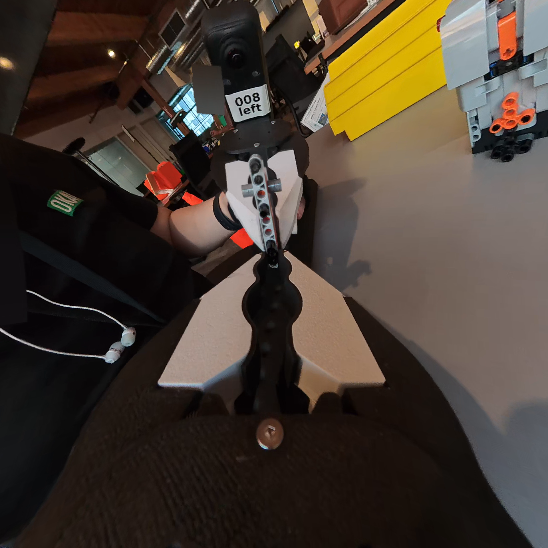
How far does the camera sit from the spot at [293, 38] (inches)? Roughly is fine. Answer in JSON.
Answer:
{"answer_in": 193}
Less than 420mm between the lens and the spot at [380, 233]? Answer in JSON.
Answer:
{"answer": true}
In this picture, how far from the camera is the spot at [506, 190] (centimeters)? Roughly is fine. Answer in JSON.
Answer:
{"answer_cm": 18}
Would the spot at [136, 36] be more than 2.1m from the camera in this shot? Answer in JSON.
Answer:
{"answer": true}
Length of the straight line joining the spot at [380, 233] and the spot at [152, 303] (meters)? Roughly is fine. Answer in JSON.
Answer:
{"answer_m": 0.27}
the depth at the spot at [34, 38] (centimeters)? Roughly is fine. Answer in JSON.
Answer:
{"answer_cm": 253}
